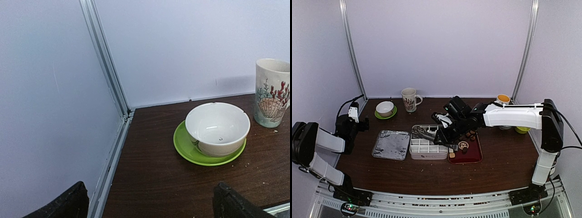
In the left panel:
Q: find the forward offset of the green saucer at x=190, y=152 from the fingertips along the gripper's pointing direction
A: 161 mm
Q: Need to know: does aligning with the green saucer at x=190, y=152 require a leftward move of the jaws? (Y/N)
A: N
Q: Lateral offset, tool tip to the shell-printed mug at x=271, y=93?
A: right: 240 mm
Q: How far into the scene is the shell-printed mug at x=271, y=93, counting from the camera?
A: 231 mm
Q: Along the line the hand is pointing, how far ahead of the fingertips does the white bowl at x=217, y=127 lie?
A: 193 mm
Q: What's the lateral misalignment of the white bowl at x=217, y=127 relative to the jaws?
A: right: 139 mm
Q: Per the end effector's camera, does it need to go up or down to point at the shell-printed mug at x=271, y=93?
A: up
